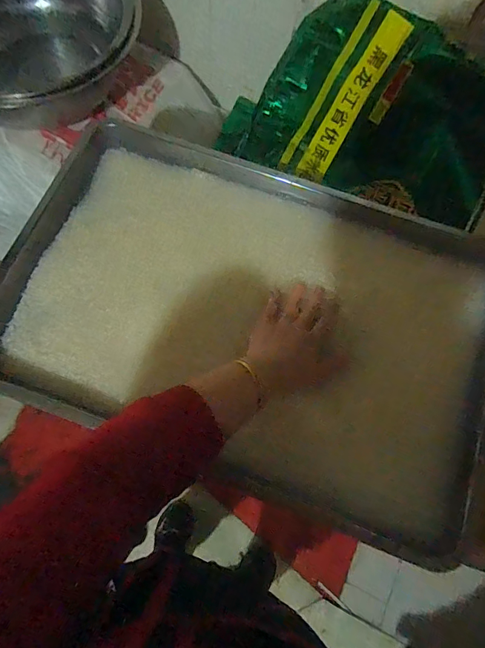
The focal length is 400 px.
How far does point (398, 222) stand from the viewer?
1.862ft

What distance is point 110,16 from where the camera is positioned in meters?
0.72

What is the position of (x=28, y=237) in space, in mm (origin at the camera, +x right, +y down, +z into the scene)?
(-263, -106, 479)

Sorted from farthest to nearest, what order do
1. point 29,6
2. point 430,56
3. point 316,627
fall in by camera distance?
1. point 316,627
2. point 29,6
3. point 430,56

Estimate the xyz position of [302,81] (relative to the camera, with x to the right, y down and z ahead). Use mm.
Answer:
(81, -335, 578)

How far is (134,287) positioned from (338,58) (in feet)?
1.36

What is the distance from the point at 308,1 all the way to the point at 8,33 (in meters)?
0.52

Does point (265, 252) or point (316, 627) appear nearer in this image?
point (265, 252)

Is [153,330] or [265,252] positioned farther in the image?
[265,252]

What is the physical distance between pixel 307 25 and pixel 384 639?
142.7 cm

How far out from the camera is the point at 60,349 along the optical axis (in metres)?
0.46

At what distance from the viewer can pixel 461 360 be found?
19.34 inches

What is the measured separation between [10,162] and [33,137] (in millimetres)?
73

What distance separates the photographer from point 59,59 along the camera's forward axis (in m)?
0.76

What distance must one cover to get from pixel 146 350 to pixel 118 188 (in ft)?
0.77

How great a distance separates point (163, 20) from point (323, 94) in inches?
15.57

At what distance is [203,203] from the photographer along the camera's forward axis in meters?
0.54

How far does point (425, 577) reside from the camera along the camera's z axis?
114.4 cm

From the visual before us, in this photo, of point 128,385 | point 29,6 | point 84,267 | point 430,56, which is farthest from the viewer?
point 29,6

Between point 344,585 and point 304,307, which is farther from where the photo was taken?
point 344,585

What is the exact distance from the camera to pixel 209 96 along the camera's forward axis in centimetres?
85.4

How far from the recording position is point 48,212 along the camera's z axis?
1.631ft

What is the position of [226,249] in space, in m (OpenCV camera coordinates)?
(-0.022, -0.096, 0.522)
